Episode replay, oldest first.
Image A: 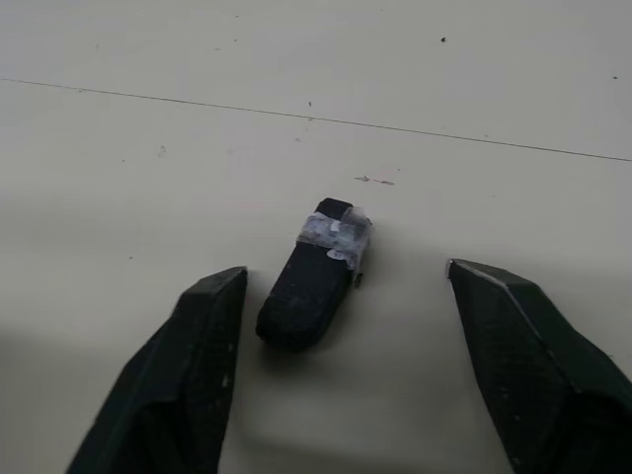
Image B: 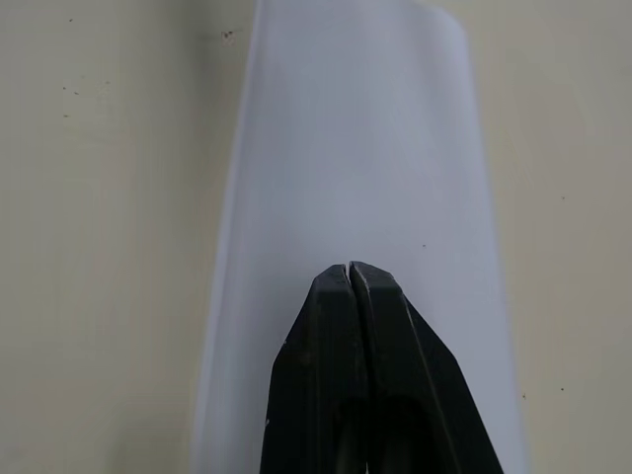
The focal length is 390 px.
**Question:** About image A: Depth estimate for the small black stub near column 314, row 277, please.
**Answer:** Approximately 93 millimeters

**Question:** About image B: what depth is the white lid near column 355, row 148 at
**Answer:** Approximately 125 millimeters

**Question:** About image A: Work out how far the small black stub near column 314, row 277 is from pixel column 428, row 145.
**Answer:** Approximately 67 millimeters

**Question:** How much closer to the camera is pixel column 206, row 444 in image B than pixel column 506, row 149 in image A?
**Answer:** 41 millimeters

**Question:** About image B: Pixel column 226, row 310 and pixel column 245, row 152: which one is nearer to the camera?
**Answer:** Pixel column 226, row 310

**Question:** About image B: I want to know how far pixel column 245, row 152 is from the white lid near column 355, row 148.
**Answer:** Approximately 35 millimeters

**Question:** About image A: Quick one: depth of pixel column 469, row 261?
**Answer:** Approximately 105 millimeters

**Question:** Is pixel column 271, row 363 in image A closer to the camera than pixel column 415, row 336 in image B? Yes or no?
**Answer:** No

